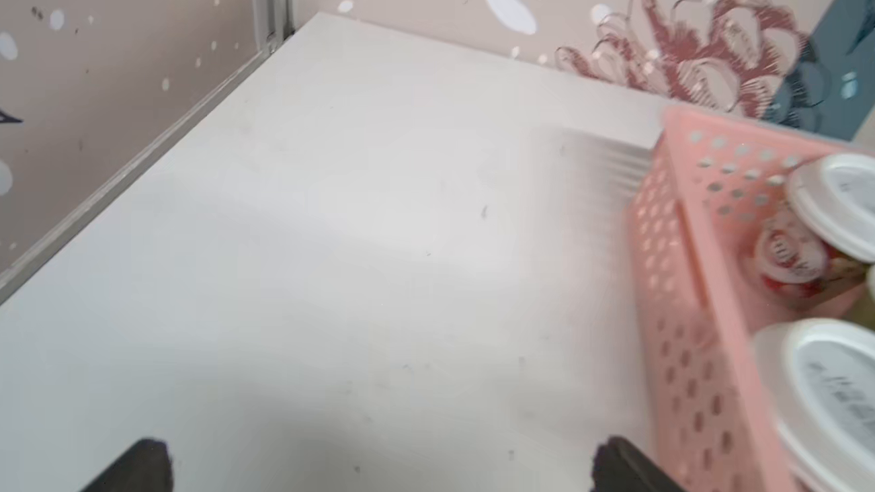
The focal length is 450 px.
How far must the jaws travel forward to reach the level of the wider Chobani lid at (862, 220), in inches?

Approximately 5.7 in.

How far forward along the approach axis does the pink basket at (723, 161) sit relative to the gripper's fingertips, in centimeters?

Approximately 22.3 cm.

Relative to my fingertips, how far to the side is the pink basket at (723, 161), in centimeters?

Right 23.2 cm.

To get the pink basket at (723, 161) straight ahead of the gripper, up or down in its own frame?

Down.

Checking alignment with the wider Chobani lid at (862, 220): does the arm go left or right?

Right.

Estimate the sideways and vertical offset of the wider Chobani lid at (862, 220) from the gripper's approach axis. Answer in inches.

Right 10.0 in, then down 1.2 in.

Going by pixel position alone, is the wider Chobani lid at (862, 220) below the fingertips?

No.

